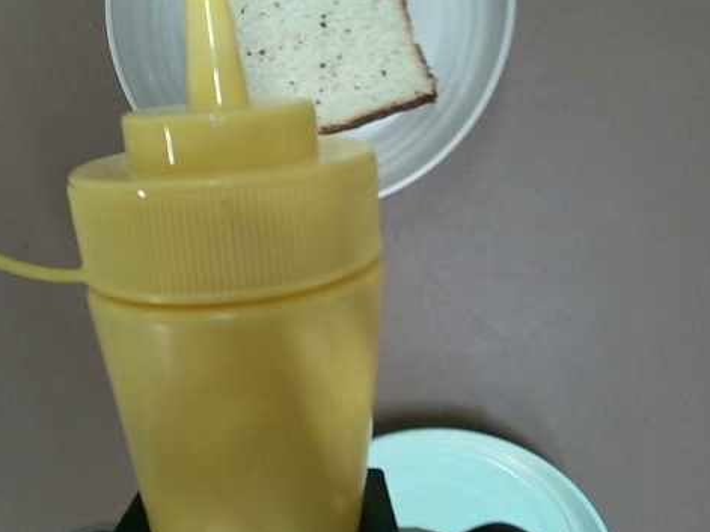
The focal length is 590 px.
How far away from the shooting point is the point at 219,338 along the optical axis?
3.37 inches

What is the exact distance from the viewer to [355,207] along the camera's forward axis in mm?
96

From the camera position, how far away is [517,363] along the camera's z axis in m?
0.329

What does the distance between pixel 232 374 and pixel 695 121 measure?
31.6 cm

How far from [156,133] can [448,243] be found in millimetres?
250

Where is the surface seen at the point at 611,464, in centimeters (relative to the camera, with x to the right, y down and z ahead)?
(14.4, 11.3, 33.6)

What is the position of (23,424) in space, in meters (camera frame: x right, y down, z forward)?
(-0.196, 0.094, 0.327)

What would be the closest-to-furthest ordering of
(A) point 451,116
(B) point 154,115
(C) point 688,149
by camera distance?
(B) point 154,115, (A) point 451,116, (C) point 688,149

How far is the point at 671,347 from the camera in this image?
1.083ft

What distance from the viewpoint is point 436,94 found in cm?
29.8

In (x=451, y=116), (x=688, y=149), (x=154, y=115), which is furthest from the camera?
(x=688, y=149)

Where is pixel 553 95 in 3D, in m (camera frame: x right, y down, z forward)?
(0.103, -0.089, 0.316)

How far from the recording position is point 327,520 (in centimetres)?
11.1

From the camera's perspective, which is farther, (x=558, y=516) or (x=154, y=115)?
(x=558, y=516)

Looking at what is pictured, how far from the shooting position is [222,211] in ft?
0.266

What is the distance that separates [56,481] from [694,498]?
371mm

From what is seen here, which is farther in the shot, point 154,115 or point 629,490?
point 629,490

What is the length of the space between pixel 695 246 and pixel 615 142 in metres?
0.071

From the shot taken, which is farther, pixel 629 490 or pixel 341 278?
pixel 629 490

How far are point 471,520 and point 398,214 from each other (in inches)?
6.99

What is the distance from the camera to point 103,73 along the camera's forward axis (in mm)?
308

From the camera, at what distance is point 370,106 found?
0.974 feet

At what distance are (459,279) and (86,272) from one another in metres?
0.256
